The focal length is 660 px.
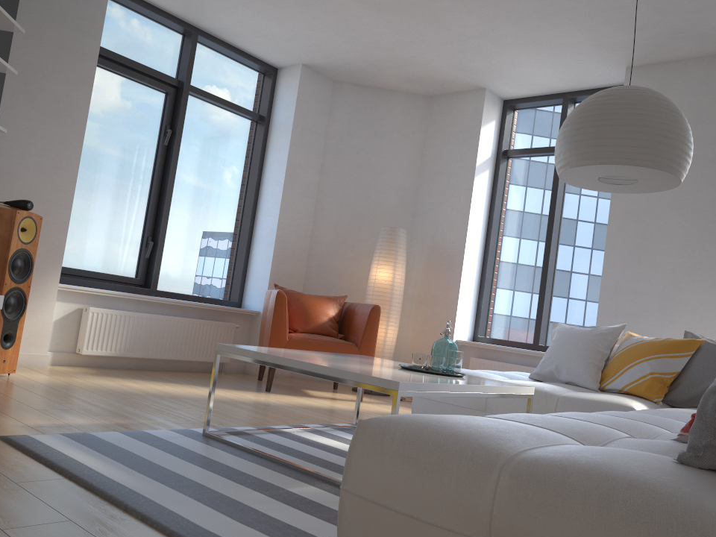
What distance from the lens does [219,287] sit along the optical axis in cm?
632

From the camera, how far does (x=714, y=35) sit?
473cm

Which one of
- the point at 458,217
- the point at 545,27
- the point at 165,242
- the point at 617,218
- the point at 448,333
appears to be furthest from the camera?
the point at 458,217

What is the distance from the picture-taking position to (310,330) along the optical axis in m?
5.44

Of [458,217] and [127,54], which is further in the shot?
[458,217]

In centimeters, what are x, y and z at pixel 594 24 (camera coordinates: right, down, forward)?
(171, -176, 481)

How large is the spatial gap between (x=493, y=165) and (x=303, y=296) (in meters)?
2.34

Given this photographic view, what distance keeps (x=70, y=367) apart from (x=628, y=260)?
434 centimetres

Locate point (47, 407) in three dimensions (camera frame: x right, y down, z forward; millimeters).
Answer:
(-1539, 689, 3255)

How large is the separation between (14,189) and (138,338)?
146 centimetres

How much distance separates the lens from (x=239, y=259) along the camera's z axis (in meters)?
6.42

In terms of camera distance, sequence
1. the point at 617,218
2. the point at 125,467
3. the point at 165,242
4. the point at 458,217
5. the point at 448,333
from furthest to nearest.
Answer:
the point at 458,217 → the point at 165,242 → the point at 617,218 → the point at 448,333 → the point at 125,467

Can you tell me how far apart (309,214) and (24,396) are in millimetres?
3529

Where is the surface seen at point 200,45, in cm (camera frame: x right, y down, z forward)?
(-144, -203, 602)

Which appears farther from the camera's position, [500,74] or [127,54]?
[500,74]

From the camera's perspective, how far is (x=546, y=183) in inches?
247

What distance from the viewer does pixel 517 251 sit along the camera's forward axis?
20.9ft

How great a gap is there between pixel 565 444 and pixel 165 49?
5253 mm

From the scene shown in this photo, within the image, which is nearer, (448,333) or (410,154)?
(448,333)

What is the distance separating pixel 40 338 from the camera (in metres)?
4.62

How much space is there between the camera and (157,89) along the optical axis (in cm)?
570

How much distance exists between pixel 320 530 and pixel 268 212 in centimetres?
463

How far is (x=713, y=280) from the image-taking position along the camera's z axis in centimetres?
479
